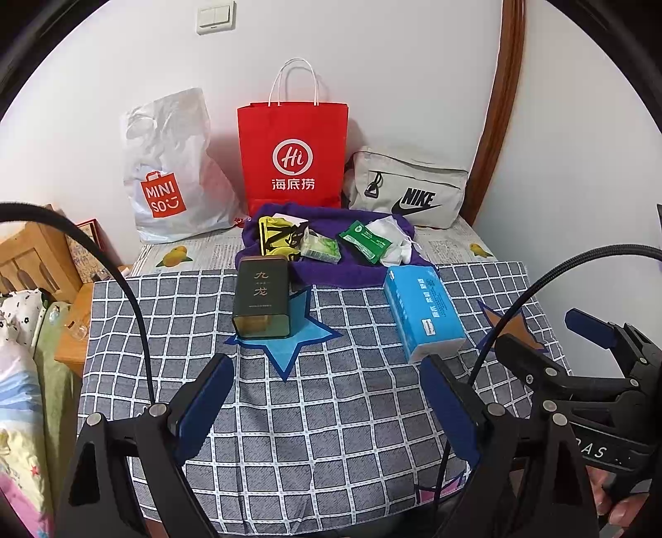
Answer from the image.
<question>Which is at a greater distance from the camera, the blue tissue pack at pixel (423, 312) or the red Haidilao paper bag at pixel (292, 157)?</question>
<answer>The red Haidilao paper bag</answer>
<question>In this picture, how far from the camera is the dark green tea tin at pixel (261, 301)? No need to be exact. Don't use digits.</question>
<answer>Thirty-four centimetres</answer>
<question>Depth to the grey checked cloth at pixel (331, 414), please. No need to be exact. Don't use digits.</question>
<answer>Thirty centimetres</answer>
<question>From the yellow-black packet at pixel (277, 236), how far is the purple towel at pixel (331, 269)? No need to be exact. Don't use digits.</question>
<answer>Thirteen centimetres</answer>
<question>From the camera, how far is the green wipes pack at pixel (364, 240)? No need to be exact. Don't use digits.</question>
<answer>Fifty-one centimetres</answer>
<question>Between the red Haidilao paper bag at pixel (292, 157) and point (380, 434), what's the distance? No need to be exact. Don't use digits.</question>
<answer>Fifty-three centimetres</answer>
<question>Is the separation between the yellow-black packet at pixel (277, 236) and the camera under 20 centimetres?</question>
<answer>No</answer>
<question>Let me know the depth of the grey Nike pouch at pixel (409, 190). No need to be exact. Don't use digits.</question>
<answer>Fifty-six centimetres</answer>
